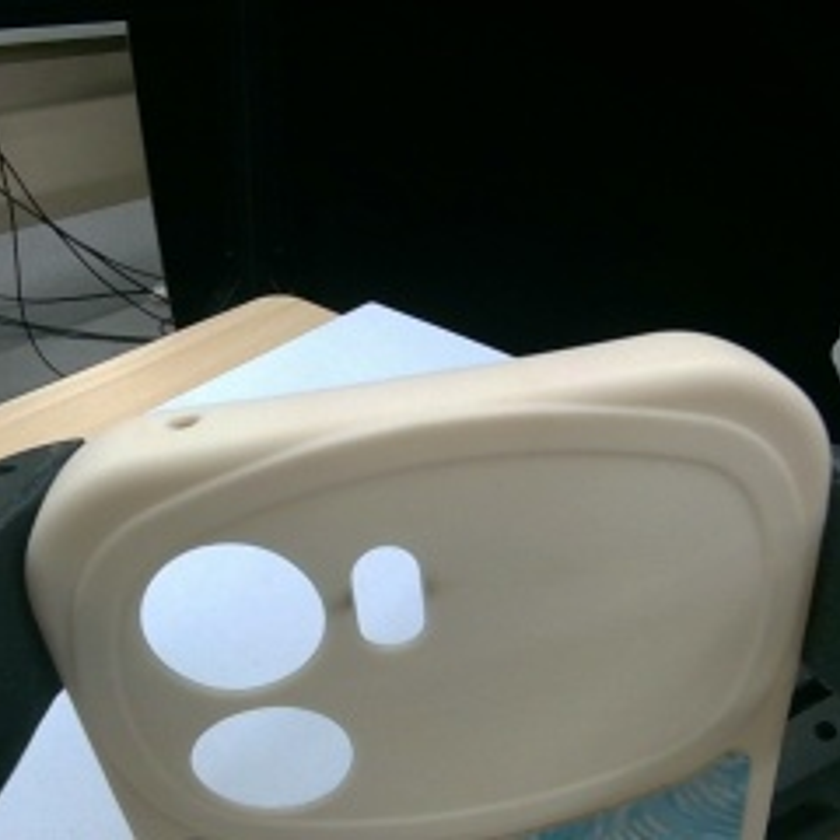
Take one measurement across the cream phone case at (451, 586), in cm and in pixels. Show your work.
True span ≈ 8.4 cm
Opposite edges: (33, 591), (810, 583)
Apparent span = sqrt((810 - 33)^2 + (591 - 583)^2) = 777 px
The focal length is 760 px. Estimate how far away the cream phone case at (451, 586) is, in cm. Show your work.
Distance from the camera = focal length * true span / apparent span = 760 * 8.4 / 777 = 8.2 cm
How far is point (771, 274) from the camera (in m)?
0.832
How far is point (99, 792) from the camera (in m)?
0.241
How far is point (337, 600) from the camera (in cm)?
8.1
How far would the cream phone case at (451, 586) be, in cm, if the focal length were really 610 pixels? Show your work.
Distance from the camera = focal length * true span / apparent span = 610 * 8.4 / 777 = 6.6 cm
